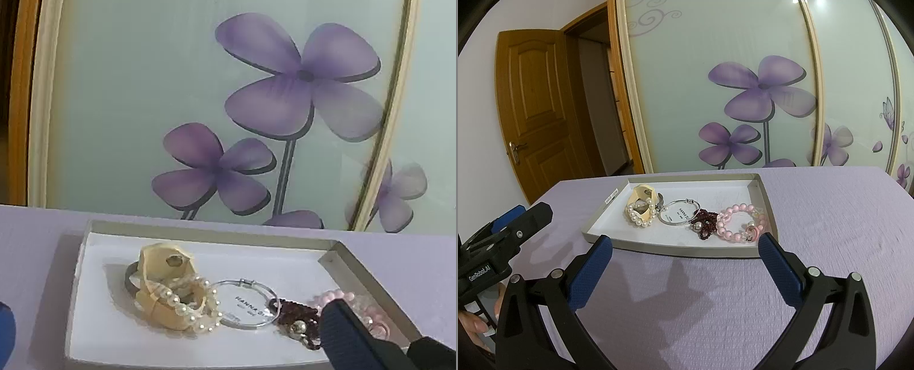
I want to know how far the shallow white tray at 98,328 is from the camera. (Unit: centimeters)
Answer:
25.0 centimetres
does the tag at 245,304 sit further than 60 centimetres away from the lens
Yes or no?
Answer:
no
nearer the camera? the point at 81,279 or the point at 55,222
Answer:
the point at 81,279
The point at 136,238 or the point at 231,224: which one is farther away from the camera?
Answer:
the point at 231,224
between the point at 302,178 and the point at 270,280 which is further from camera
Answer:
the point at 302,178
